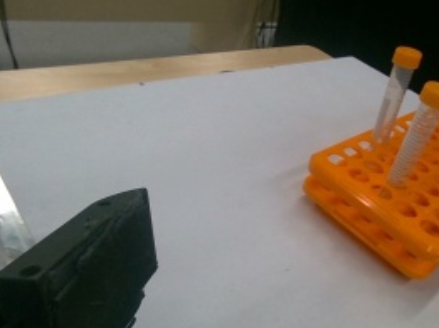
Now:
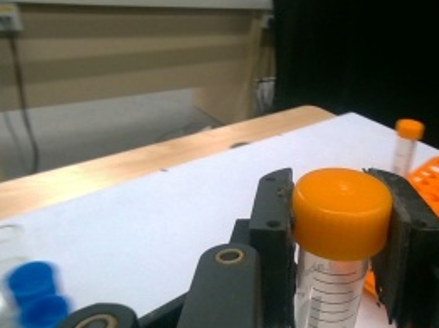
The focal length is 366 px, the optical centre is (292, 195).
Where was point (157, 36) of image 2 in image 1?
out of view
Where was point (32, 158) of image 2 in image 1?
hidden
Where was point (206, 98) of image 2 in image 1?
[204, 37]
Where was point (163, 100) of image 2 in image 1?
[159, 34]
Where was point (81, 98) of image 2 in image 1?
[69, 17]
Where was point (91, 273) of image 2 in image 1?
[46, 171]
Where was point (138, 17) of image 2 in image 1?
out of view
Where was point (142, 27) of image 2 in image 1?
out of view
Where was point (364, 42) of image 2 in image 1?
out of view
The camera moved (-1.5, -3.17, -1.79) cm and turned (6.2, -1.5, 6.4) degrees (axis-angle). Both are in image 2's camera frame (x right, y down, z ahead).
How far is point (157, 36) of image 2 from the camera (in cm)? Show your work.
In image 1: out of view, so can't triangulate
Depth by eye ≈ 152.3 cm
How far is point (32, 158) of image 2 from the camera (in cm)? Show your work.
In image 1: hidden, so can't triangulate
Depth by eye ≈ 143.3 cm
